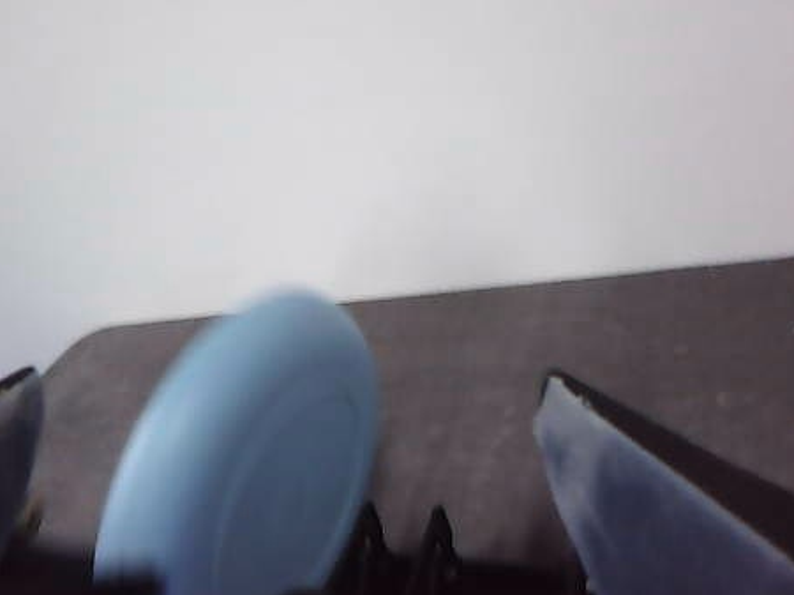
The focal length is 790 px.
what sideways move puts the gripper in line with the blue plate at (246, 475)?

Should be 1.7 cm left.

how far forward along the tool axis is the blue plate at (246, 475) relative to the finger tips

I'd say 12.3 cm.

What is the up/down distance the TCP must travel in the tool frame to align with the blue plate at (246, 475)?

A correction of 11.5 cm down.

